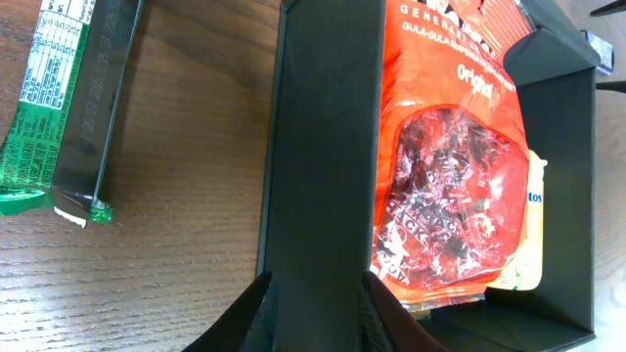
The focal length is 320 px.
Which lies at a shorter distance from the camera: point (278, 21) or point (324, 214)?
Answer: point (324, 214)
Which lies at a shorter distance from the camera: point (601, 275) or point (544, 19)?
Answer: point (544, 19)
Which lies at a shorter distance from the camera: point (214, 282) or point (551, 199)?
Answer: point (214, 282)
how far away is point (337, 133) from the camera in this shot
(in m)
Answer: roughly 0.117 m
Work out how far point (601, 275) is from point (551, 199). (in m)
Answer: roughly 0.310 m
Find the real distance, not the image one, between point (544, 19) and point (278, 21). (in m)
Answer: roughly 0.146 m
